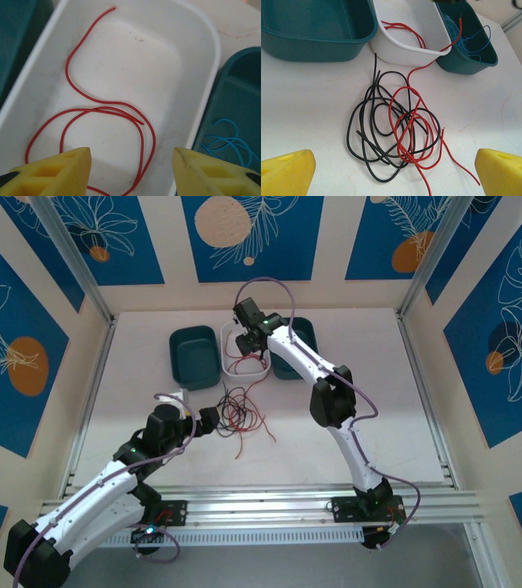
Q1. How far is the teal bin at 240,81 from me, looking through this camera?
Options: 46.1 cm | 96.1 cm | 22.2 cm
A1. 22.2 cm

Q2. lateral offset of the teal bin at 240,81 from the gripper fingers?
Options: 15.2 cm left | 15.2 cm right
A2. 15.2 cm right

